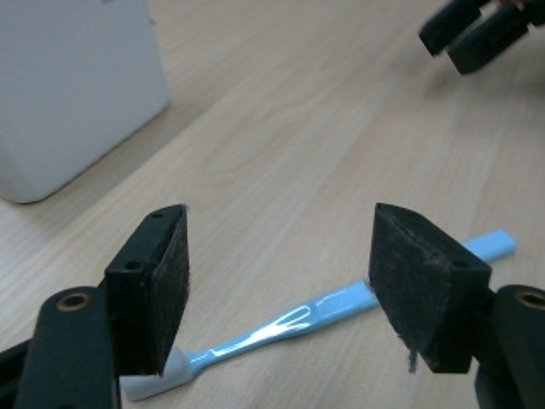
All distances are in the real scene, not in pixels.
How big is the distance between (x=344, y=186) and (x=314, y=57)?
7.25 inches

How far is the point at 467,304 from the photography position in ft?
0.235

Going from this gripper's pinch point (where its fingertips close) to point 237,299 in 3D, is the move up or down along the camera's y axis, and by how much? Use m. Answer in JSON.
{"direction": "down", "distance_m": 0.037}

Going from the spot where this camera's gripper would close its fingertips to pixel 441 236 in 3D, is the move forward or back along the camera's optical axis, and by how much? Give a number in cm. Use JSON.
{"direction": "back", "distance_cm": 3.1}

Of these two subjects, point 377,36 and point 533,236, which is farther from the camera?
point 377,36

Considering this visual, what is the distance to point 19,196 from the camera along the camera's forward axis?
217 millimetres

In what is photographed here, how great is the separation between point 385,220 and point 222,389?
9.7cm

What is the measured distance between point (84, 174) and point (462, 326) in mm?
242

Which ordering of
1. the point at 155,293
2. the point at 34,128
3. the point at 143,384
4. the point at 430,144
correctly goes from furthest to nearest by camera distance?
the point at 430,144 → the point at 34,128 → the point at 143,384 → the point at 155,293

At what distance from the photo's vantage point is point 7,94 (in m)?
0.184

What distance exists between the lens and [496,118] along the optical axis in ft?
0.866

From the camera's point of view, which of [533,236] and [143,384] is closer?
[143,384]

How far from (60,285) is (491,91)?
32.1 centimetres

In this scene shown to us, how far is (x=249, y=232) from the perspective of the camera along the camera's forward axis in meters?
0.201

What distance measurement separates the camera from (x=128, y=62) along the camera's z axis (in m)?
0.243

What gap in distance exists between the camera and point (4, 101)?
7.24 inches

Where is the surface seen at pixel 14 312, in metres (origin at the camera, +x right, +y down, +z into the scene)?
(-0.125, 0.053, 0.171)

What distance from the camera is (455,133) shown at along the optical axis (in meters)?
0.254

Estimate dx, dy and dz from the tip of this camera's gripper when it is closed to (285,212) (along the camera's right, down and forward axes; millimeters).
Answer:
(4, -3, 97)

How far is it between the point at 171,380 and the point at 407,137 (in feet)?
0.679

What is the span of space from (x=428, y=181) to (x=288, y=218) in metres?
0.087

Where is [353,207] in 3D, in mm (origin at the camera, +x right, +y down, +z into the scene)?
(45, 1, 211)

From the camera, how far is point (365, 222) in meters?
0.202

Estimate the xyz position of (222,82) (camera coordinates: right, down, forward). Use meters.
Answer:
(-0.045, -0.109, 0.328)

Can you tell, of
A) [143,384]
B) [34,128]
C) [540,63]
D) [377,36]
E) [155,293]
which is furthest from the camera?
[377,36]

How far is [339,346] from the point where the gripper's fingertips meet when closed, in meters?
0.070

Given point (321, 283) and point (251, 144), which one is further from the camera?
point (251, 144)
